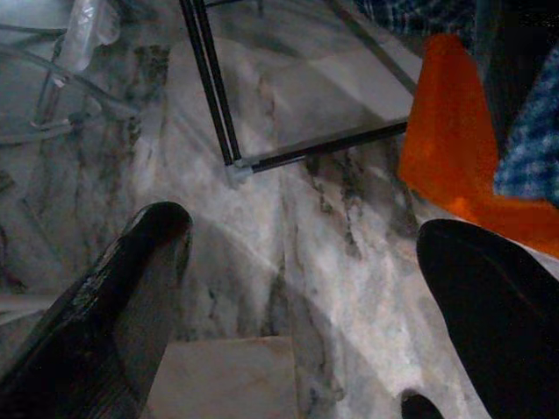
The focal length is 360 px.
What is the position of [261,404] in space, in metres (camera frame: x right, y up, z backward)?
(-0.031, -0.332, -0.601)

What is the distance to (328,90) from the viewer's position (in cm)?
88.9

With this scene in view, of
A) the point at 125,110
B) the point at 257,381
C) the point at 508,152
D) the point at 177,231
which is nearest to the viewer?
the point at 177,231

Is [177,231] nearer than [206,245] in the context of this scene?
Yes

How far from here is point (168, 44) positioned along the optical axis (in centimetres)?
96.5

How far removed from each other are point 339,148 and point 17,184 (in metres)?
0.725

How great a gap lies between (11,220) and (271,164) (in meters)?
0.573

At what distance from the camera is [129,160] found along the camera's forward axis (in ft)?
2.673

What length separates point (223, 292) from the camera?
26.86 inches

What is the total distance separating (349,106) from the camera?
2.848ft

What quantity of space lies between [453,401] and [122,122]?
0.904m

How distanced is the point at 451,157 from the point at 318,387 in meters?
0.443

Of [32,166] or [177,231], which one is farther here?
[32,166]

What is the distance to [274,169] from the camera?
2.602 ft

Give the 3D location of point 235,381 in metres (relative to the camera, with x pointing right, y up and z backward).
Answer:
(-0.077, -0.301, -0.616)

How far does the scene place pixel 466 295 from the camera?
0.080m

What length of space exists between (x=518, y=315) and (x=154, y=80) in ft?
3.240

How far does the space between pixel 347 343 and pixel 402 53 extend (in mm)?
763

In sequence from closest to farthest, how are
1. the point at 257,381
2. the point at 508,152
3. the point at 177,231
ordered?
1. the point at 177,231
2. the point at 508,152
3. the point at 257,381

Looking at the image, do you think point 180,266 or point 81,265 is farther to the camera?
point 81,265

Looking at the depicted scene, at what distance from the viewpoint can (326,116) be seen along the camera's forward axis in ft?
2.805

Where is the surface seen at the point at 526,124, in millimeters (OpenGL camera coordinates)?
(121, 42, -172)

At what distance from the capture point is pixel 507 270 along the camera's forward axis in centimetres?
6.8
